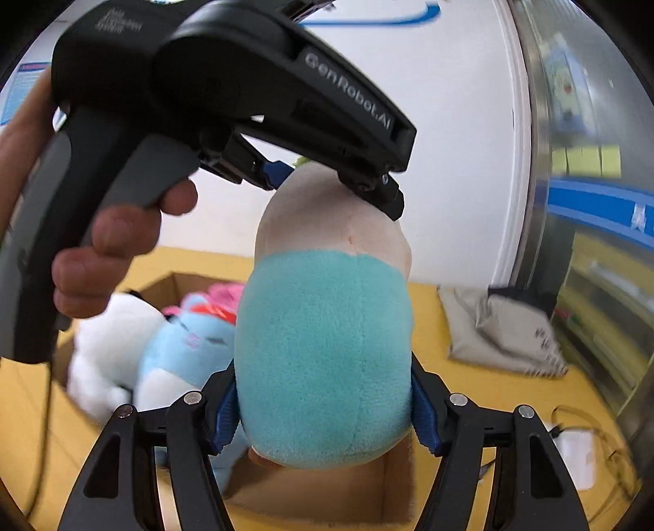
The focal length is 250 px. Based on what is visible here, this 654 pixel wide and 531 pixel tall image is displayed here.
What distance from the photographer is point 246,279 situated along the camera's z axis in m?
0.67

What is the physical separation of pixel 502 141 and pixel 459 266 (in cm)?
45.5

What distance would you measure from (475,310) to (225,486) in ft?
1.86

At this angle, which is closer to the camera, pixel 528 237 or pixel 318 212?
pixel 318 212

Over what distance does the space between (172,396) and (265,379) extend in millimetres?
152

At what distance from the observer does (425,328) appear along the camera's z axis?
20.02 inches

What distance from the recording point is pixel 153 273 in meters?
0.63

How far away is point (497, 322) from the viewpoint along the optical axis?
41.4 cm

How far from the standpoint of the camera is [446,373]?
1.213 feet

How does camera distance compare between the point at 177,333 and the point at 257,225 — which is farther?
the point at 257,225

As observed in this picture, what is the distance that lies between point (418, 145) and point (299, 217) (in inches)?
27.81

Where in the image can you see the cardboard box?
(328, 498)

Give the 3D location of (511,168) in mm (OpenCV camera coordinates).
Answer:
(610, -365, 579)

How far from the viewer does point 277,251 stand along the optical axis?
97 millimetres

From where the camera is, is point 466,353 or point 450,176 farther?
point 450,176

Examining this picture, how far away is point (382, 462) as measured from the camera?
219mm

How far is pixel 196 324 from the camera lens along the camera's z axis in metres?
0.21

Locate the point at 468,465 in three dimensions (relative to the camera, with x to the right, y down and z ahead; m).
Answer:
(0.037, 0.047, 0.043)
